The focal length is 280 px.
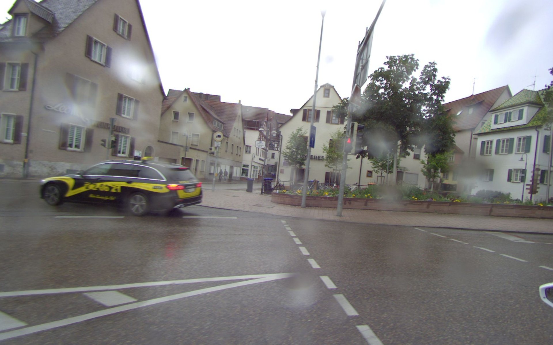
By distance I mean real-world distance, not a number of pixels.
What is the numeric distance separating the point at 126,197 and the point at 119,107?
18615 millimetres

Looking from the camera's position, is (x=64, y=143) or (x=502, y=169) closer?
(x=64, y=143)

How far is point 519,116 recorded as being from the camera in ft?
98.9

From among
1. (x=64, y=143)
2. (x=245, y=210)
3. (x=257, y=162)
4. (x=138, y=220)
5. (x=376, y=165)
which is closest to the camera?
(x=138, y=220)

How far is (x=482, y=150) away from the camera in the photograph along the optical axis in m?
34.3

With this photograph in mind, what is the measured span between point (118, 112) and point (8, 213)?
60.9 feet

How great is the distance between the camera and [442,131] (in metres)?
14.9

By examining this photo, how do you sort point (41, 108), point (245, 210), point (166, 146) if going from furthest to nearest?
point (166, 146), point (41, 108), point (245, 210)

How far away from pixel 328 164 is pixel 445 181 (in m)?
22.6

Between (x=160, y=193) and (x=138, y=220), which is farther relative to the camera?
(x=160, y=193)

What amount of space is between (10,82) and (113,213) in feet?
59.8

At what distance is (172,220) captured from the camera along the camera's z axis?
7436mm

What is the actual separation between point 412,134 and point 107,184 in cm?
1298

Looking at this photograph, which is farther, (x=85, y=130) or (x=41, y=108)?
(x=85, y=130)

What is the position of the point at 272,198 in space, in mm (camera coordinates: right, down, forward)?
(-275, 1109, 13713)

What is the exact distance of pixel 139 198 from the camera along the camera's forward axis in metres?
7.64

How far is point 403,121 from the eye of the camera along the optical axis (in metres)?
14.3

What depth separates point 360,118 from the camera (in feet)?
52.8

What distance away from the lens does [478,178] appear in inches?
1354

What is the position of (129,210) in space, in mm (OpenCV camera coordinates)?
(-4257, 998, 8115)

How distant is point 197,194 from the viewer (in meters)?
7.60

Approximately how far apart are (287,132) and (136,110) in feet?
47.7

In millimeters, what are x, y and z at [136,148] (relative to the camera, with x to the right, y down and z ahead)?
(-12761, -2277, 25385)
